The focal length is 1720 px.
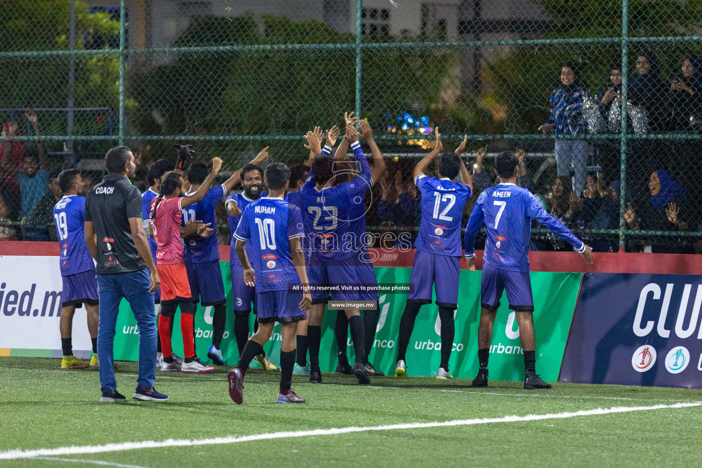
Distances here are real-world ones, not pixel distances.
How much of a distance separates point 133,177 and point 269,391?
9.82m

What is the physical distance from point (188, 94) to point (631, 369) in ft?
30.1

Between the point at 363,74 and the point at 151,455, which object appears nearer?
the point at 151,455

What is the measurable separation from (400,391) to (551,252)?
137 inches

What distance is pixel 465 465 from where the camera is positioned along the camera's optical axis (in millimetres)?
9477

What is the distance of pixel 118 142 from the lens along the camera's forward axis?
74.7 feet

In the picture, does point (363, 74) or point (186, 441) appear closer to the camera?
point (186, 441)

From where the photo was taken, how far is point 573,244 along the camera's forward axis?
16797 millimetres

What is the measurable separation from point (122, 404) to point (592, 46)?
311 inches

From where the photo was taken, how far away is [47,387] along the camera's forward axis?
1594 cm

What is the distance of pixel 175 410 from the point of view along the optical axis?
13.3 meters

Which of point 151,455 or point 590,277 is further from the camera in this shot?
point 590,277

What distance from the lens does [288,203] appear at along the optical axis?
14.7 m

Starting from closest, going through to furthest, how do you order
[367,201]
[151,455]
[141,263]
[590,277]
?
[151,455] → [141,263] → [590,277] → [367,201]

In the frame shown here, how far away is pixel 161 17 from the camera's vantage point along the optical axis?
28125 mm

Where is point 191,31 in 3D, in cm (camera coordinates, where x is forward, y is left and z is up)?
(2567, 238, 303)

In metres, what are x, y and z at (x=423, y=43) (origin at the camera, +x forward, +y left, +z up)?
(20.23, -0.86, 2.24)

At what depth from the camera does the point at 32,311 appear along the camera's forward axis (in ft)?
71.5

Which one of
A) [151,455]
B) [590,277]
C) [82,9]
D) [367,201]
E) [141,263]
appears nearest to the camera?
[151,455]

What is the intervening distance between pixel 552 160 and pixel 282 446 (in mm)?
10076

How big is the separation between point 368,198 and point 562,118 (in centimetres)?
285

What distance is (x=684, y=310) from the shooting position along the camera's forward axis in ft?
57.0

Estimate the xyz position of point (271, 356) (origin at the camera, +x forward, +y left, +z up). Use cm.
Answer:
(2042, 95, -146)
